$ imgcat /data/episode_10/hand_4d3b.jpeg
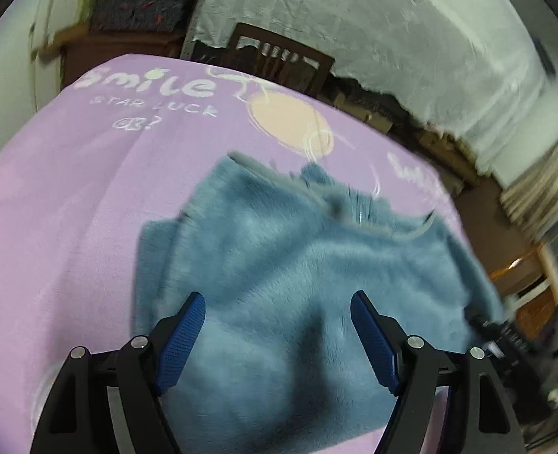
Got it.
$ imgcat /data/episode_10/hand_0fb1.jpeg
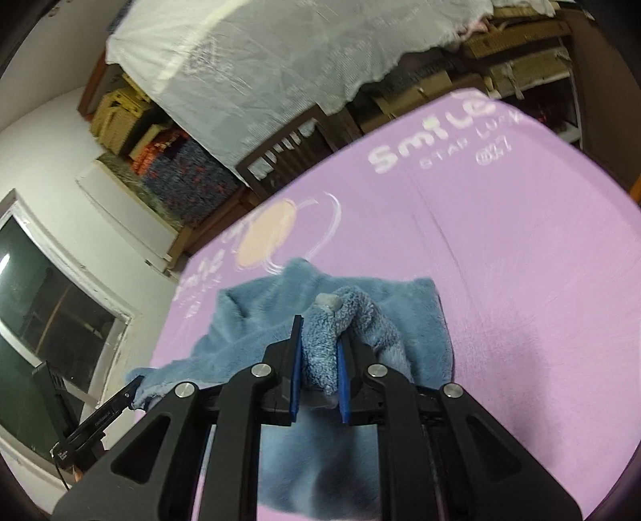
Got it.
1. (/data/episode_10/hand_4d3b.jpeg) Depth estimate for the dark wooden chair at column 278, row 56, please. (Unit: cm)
~63.3 cm
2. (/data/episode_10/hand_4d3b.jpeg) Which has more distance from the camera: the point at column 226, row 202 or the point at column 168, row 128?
the point at column 168, row 128
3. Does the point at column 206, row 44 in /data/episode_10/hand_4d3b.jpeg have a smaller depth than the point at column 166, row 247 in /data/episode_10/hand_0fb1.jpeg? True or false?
true
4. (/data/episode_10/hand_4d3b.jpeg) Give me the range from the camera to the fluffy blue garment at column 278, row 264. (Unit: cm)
~14.6 cm
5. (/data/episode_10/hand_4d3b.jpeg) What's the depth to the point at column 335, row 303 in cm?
~14.9 cm
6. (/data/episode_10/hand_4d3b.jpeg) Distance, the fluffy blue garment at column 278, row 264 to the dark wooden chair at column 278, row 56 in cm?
~76.7 cm
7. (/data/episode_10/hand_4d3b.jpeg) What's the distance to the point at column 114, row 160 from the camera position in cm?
~17.8 cm
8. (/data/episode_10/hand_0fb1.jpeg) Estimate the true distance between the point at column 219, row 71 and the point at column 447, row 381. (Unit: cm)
~108.5 cm
